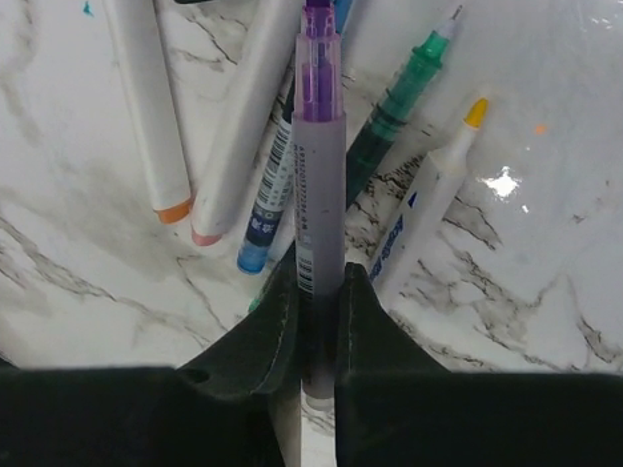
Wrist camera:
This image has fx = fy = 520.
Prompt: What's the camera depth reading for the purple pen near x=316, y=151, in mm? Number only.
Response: 102

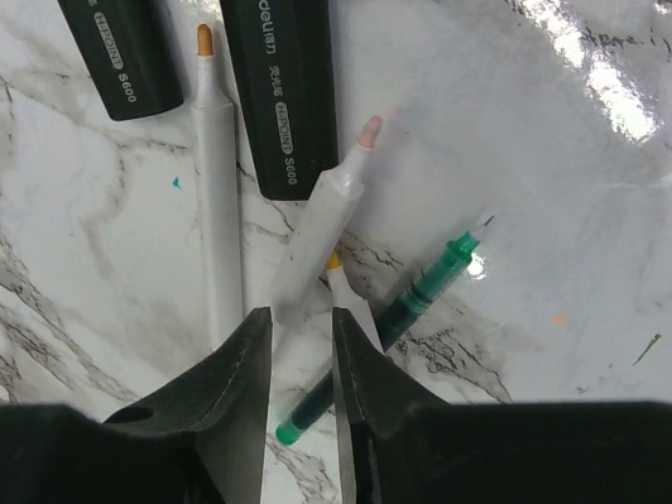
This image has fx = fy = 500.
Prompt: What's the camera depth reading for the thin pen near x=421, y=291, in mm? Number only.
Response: 156

